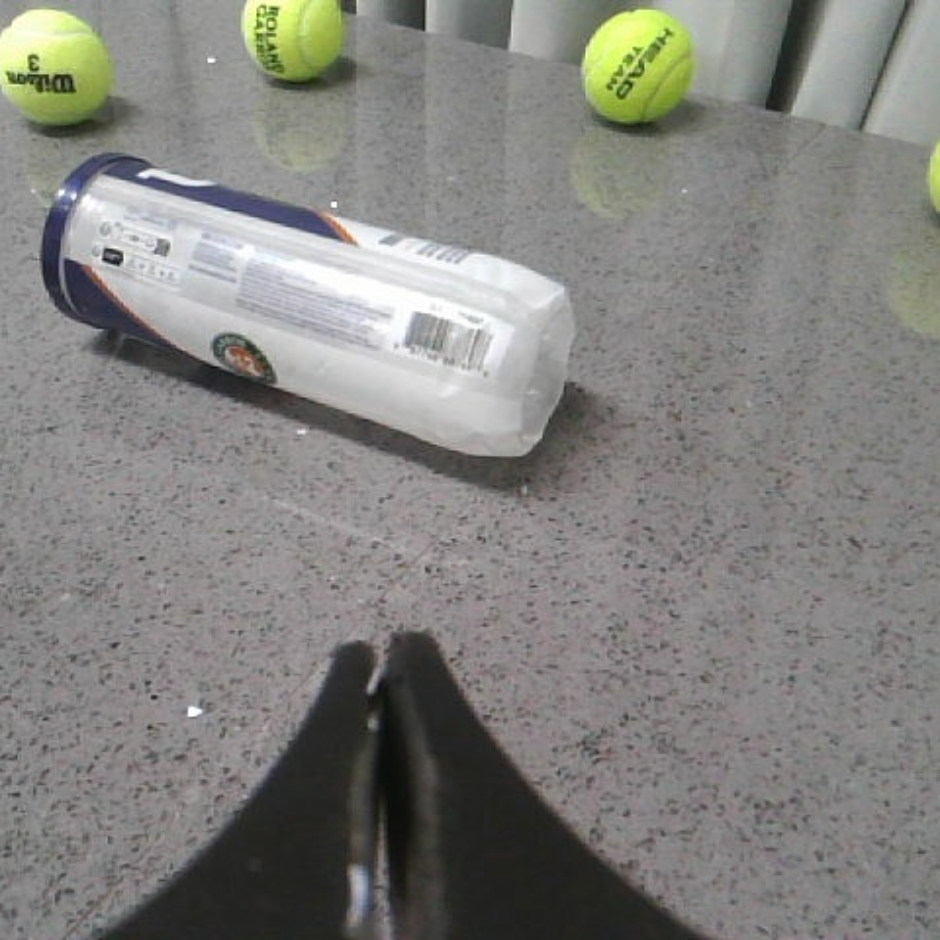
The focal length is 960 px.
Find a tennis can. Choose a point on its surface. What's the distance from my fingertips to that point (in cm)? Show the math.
Where the fingertips would meet: at (408, 712), depth ≈ 11.7 cm
Tennis can: at (314, 302), depth ≈ 36.1 cm
Forward = object depth - fingertip depth = 36.1 - 11.7 = 24.4 cm
Right of the fingertips ≈ -2.9 cm
Down from the fingertips ≈ -8.6 cm
Total distance = √(forward² + right² + down²) = √(24.4² + (-2.9)² + (-8.6)²) = 26.0 cm
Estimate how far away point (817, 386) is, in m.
0.41
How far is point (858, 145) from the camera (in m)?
0.59
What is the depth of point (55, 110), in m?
0.60
